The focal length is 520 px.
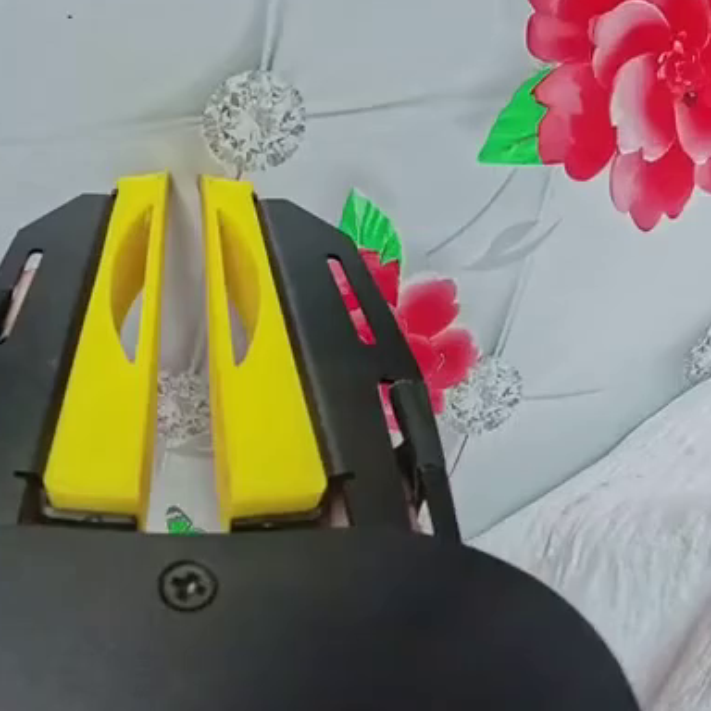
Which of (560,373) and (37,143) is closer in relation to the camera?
(37,143)

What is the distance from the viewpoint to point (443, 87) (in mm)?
165

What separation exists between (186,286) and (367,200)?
2.93 inches

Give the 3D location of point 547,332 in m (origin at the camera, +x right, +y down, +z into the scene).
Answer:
(0.079, -0.006, 0.216)

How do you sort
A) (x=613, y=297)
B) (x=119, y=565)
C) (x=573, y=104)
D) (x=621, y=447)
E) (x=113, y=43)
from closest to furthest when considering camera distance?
(x=119, y=565) → (x=113, y=43) → (x=573, y=104) → (x=613, y=297) → (x=621, y=447)

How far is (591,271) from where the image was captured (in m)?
0.206

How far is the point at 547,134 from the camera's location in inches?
7.03

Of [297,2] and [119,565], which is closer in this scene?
[119,565]

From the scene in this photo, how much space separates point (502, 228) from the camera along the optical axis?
19.3 centimetres

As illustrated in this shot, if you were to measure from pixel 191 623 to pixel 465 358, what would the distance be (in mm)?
176

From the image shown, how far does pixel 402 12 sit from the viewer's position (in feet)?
0.494

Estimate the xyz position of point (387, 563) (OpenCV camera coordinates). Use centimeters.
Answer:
(0.5, 2.5, 6.3)

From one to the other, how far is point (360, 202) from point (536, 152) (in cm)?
6.9

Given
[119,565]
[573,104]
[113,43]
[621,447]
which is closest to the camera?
[119,565]

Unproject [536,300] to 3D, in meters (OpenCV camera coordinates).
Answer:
(0.073, -0.018, 0.209)

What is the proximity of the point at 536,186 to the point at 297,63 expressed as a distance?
0.100 metres

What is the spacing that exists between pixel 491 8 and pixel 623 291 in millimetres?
126

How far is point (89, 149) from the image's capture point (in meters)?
0.157

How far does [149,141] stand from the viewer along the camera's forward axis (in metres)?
0.159

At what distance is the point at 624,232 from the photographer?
201 mm

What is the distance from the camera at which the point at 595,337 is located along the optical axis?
22.0 centimetres

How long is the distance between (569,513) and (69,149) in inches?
11.20

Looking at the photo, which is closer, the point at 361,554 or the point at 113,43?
the point at 361,554
